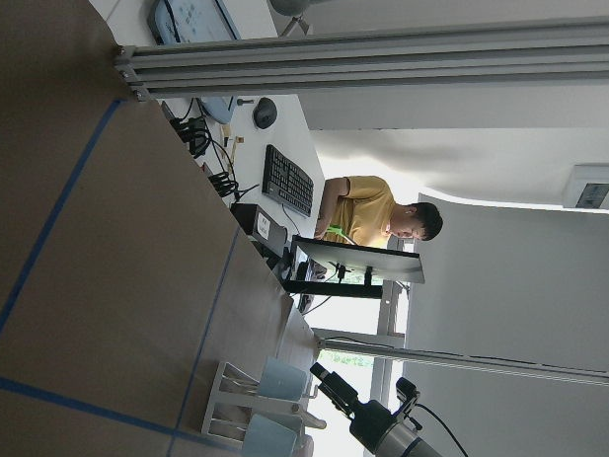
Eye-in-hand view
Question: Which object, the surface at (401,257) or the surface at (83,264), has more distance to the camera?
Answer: The farther one is the surface at (401,257).

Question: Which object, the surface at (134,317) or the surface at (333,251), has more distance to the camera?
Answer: The farther one is the surface at (333,251).

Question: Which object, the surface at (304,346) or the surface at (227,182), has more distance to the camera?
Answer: The farther one is the surface at (304,346).

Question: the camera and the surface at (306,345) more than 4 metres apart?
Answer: no

